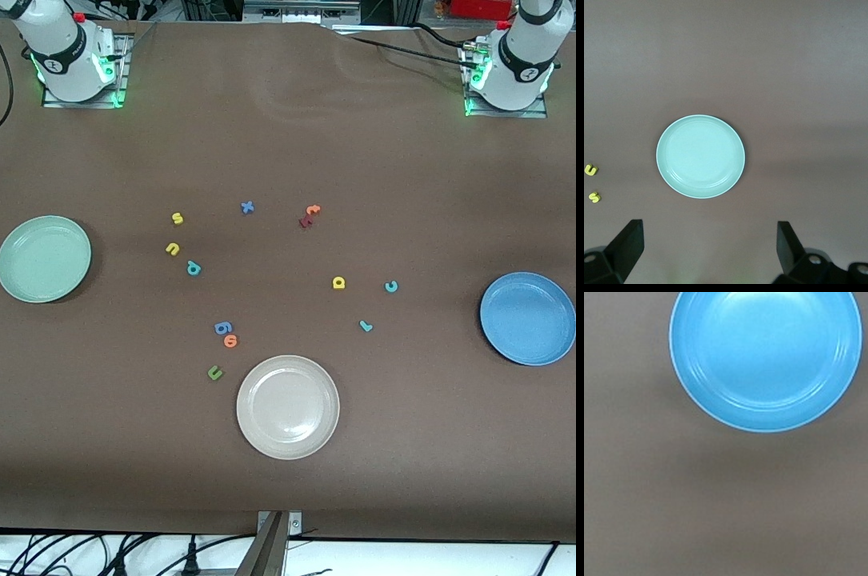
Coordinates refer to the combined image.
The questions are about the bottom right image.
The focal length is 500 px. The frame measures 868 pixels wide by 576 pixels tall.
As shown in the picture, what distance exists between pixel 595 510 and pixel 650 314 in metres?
0.24

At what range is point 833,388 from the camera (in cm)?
52.5

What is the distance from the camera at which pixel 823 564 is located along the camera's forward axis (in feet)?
2.00

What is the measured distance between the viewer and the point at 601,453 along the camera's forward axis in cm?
58.3

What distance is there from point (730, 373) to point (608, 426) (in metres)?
0.15

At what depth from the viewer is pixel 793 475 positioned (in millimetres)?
577

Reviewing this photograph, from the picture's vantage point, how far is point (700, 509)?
0.60 metres

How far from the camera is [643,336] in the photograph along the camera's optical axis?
53.9cm

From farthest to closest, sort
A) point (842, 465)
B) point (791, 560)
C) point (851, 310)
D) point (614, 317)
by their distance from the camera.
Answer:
point (791, 560), point (842, 465), point (614, 317), point (851, 310)

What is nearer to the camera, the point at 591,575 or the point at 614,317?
the point at 614,317

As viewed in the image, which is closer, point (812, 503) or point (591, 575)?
point (812, 503)

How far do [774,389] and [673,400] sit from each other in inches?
4.36

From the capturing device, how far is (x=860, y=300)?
513 mm

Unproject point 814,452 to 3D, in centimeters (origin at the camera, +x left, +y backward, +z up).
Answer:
(-10.0, -56.7, -2.0)

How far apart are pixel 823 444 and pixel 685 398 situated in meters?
0.16

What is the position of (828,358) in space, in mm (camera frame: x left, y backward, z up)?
(-109, -525, 80)

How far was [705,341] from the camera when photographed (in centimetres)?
53.0
